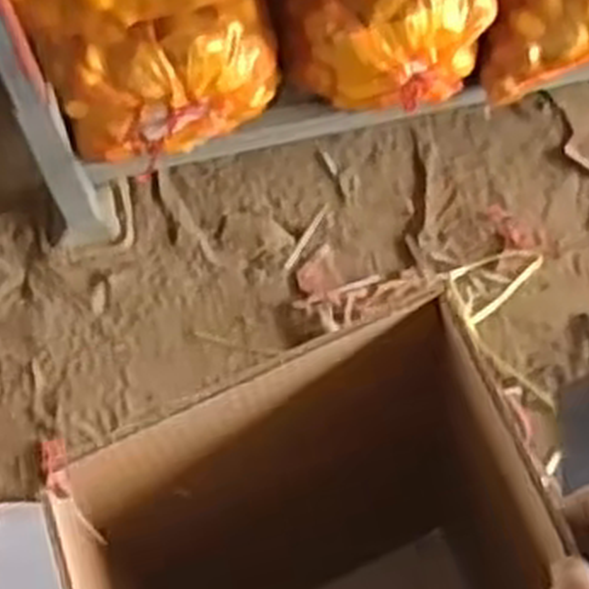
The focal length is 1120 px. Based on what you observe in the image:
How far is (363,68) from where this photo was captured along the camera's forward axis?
1.383 m

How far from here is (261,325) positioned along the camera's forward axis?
1.481 meters

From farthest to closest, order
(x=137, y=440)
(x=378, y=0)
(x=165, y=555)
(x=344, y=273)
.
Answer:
(x=344, y=273) > (x=378, y=0) > (x=165, y=555) > (x=137, y=440)

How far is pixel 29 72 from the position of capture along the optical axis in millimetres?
1300

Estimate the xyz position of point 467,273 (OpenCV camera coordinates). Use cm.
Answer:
(22.9, -2.8, 148.3)

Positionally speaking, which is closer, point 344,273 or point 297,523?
point 297,523

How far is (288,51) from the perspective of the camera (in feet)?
4.956

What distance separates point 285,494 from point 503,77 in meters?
0.738

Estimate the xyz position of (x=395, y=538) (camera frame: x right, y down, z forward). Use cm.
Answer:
(8.5, 20.2, 95.8)

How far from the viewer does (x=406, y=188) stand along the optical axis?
5.178ft

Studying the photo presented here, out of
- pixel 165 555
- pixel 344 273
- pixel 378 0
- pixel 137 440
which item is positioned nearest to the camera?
pixel 137 440

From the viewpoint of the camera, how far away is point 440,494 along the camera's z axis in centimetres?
95.9

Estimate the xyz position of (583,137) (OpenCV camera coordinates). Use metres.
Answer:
(0.420, -0.229, 1.609)

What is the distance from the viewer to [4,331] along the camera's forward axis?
151.2 centimetres

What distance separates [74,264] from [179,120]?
0.282 m

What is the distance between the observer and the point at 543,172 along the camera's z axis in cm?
158.1

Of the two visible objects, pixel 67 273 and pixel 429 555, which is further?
pixel 67 273

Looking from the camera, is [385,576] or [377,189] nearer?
[385,576]

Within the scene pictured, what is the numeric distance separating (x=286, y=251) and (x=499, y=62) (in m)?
0.383

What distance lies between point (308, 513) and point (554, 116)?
88.0 centimetres

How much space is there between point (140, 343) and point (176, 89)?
1.131 feet

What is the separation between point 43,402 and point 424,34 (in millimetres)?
671

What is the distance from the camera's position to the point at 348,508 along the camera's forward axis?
963 mm
